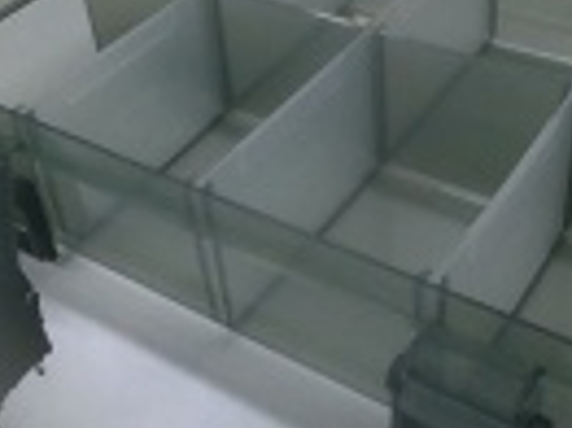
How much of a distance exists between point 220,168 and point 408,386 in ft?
0.174

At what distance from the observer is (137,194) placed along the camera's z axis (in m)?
0.185

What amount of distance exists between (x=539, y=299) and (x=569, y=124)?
0.038m

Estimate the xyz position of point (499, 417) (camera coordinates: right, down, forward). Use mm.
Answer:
(33, 31, 149)

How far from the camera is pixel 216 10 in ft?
0.780

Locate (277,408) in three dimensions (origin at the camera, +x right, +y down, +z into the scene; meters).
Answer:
(-0.002, 0.038, 0.189)

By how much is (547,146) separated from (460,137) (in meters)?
0.040

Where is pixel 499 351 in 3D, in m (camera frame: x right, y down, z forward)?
(0.033, 0.021, 0.146)

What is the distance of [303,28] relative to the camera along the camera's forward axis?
0.223 metres

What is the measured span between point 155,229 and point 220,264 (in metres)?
0.017

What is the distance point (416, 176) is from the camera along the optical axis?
0.232 metres

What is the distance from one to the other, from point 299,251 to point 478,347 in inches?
1.37

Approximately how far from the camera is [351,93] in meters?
0.211

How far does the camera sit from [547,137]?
0.576 ft

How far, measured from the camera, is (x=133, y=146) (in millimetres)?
232

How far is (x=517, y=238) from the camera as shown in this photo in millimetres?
180

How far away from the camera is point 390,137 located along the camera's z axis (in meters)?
0.230
